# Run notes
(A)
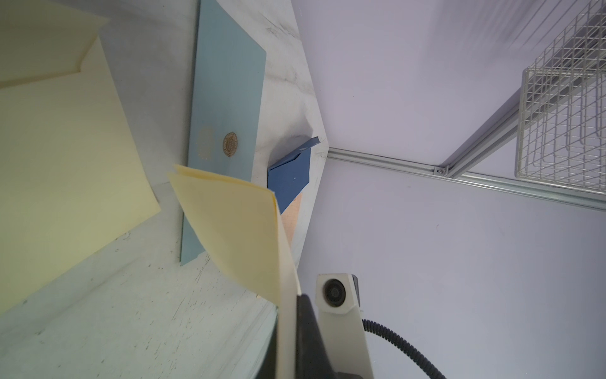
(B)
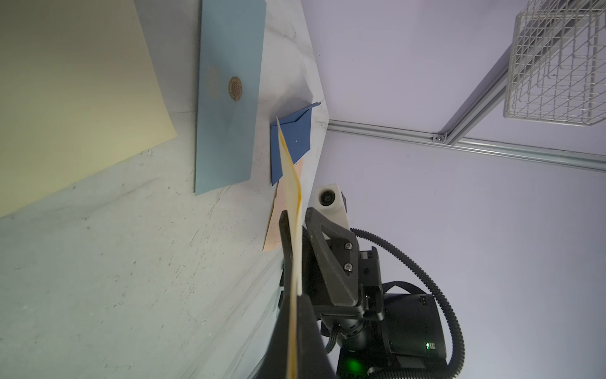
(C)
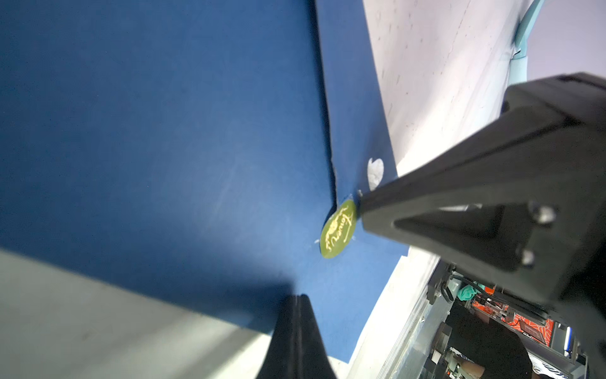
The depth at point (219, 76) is 53 millimeters.
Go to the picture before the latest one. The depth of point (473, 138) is 654 millimeters.
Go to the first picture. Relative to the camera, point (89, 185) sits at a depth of 125 millimeters.
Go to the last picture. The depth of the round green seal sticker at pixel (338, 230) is 107 millimeters.
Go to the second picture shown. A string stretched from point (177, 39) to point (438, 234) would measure 761 millimeters.
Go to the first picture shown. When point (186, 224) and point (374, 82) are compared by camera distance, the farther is point (374, 82).
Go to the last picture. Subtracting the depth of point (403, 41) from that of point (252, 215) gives -35 millimeters.
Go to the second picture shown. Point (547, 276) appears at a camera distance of 574 millimeters.
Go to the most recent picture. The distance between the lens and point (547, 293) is 87 millimeters.
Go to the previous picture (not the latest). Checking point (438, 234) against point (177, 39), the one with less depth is point (177, 39).
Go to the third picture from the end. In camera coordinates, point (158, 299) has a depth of 190 millimeters.
